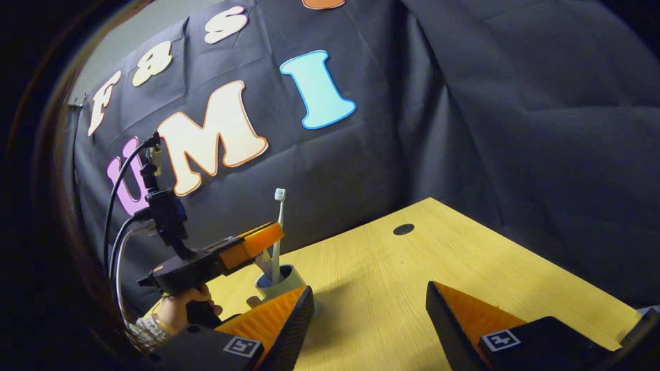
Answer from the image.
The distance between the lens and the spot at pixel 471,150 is 0.660 m.
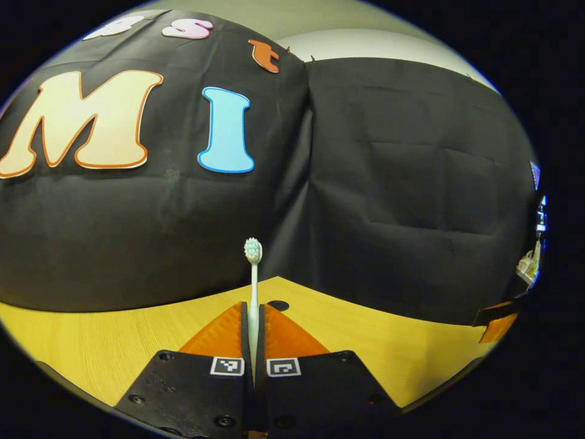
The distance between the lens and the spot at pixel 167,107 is 0.298 m.
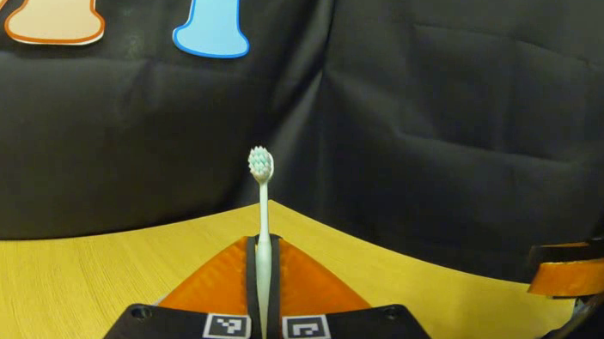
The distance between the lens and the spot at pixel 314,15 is 0.642 m.
